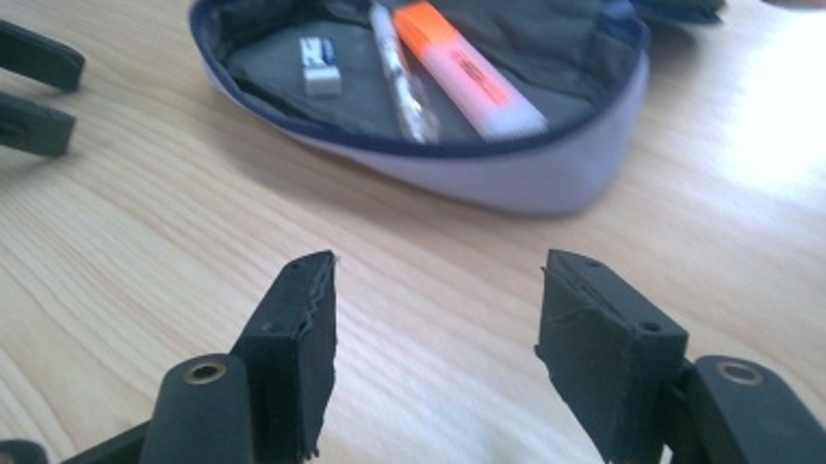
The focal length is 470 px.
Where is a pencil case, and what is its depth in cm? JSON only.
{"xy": [564, 46], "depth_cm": 23.4}
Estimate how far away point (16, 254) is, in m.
0.195
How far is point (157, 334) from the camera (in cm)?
16.5
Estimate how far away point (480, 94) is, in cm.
20.9
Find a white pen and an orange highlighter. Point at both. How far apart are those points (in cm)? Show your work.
White pen: pixel (419, 124), depth ~ 19.7 cm
Orange highlighter: pixel (501, 113), depth ~ 19.9 cm
Gap in the image plane ~ 3.5 cm
Depth gap = 19.9 - 19.7 = 0.2 cm
Total distance = sqrt(gap in the image plane**2 + depth gap**2) = sqrt(3.5**2 + 0.2**2) = 3.5 cm
